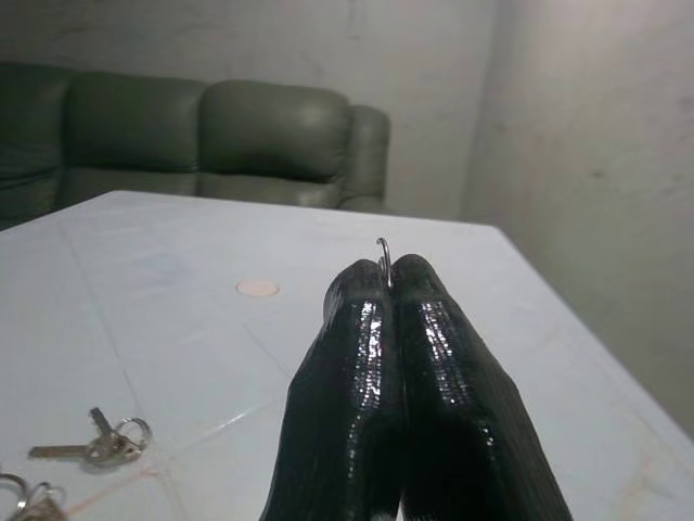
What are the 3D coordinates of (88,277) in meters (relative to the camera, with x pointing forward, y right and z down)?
(0.495, -0.287, 0.021)

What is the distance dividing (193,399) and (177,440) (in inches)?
1.57

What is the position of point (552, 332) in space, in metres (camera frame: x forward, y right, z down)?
(0.472, 0.221, 0.080)

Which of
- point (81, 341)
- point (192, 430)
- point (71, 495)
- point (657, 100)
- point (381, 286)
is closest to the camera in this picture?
point (381, 286)

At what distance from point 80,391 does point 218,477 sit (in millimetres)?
132

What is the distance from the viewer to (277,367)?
14.52 inches

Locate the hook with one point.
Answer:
[385,257]

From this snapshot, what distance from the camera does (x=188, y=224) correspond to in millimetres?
766

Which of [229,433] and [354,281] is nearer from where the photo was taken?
[354,281]

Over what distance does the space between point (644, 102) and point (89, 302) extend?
36.08 inches

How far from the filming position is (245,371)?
36.0 cm

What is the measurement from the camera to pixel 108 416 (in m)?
0.297

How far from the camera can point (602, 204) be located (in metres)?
0.832

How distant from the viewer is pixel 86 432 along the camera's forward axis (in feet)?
0.925

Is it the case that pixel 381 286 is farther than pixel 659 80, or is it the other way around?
pixel 659 80

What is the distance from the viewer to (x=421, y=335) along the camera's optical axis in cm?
6.9

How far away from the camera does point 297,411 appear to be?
0.203 feet

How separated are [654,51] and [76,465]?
1000 millimetres
